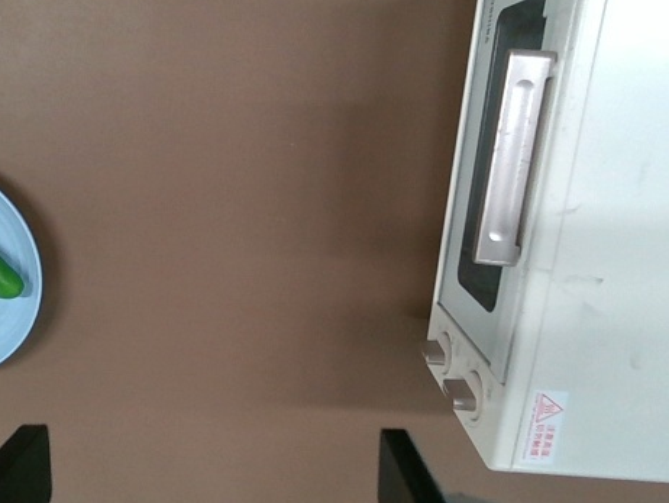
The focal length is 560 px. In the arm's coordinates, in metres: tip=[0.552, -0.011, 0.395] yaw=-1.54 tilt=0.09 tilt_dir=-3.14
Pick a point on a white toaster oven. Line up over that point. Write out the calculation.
White toaster oven: pixel (569, 348)
Spot straight below the gripper: (252, 203)
Gap right in the picture ~ 0.203 m
Gap up in the picture ~ -0.064 m
Picture right, in the arm's axes = (cos(yaw), sin(yaw)) = (cos(-1.54), sin(-1.54)) = (0.031, -1.000)
Picture up, in the arm's axes = (-sin(yaw), cos(yaw)) = (1.000, 0.031)
Move = gap right * picture right + gap up * picture up = 0.203 * (0.031, -1.000) + (-0.064) * (1.000, 0.031) = (-0.058, -0.205) m
Goal = tip + move = (0.552, -0.011) + (-0.058, -0.205) = (0.494, -0.216) m
Distance to move = sqrt((-0.058)**2 + (-0.205)**2) = 0.213 m
Lined up before moving (within 0.02 m)? 0.213 >= 0.02, so no
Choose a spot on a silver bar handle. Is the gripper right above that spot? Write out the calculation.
Silver bar handle: pixel (529, 65)
Spot straight below the gripper: (252, 203)
Gap right in the picture ~ 0.171 m
Gap up in the picture ~ 0.110 m
Picture right, in the arm's axes = (cos(yaw), sin(yaw)) = (cos(-1.54), sin(-1.54)) = (0.031, -1.000)
Picture up, in the arm's axes = (-sin(yaw), cos(yaw)) = (1.000, 0.031)
Move = gap right * picture right + gap up * picture up = 0.171 * (0.031, -1.000) + 0.110 * (1.000, 0.031) = (0.115, -0.168) m
Goal = tip + move = (0.552, -0.011) + (0.115, -0.168) = (0.667, -0.179) m
Distance to move = sqrt(0.115**2 + (-0.168)**2) = 0.204 m
Lined up (within 0.02 m)? 0.204 >= 0.02, so no
